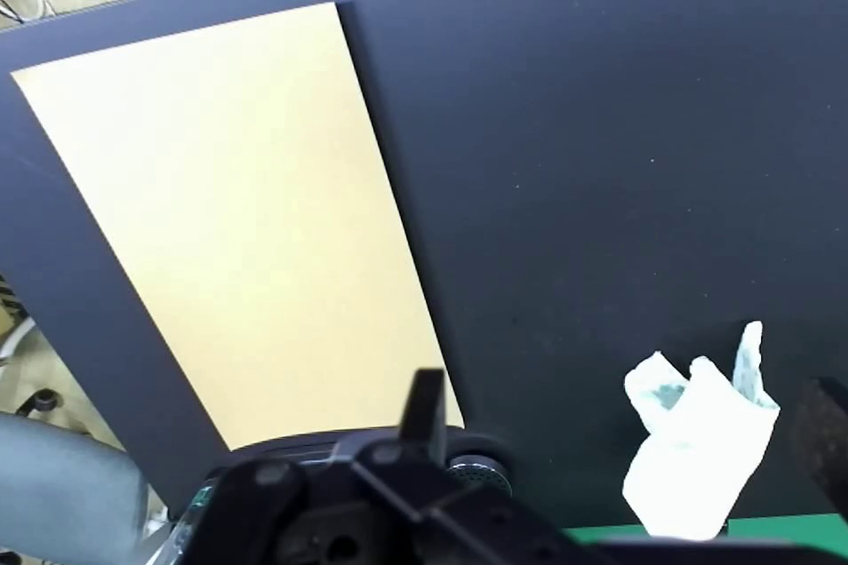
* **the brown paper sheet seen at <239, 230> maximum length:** 45 centimeters.
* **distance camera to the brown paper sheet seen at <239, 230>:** 64 centimeters.
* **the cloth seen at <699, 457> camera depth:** 56 centimeters.
